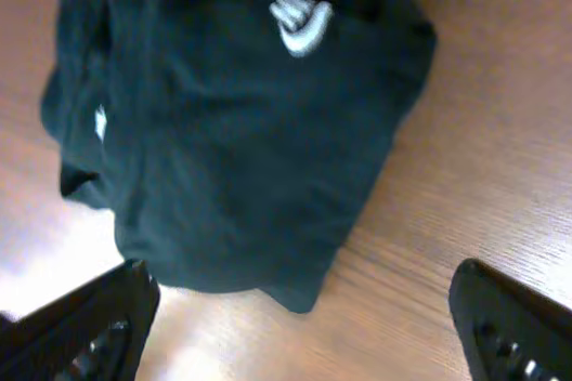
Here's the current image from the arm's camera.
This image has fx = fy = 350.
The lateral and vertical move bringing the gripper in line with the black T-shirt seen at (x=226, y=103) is 38 millimeters to the left and 40 millimeters up.
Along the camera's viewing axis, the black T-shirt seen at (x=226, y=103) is 173 millimeters out.
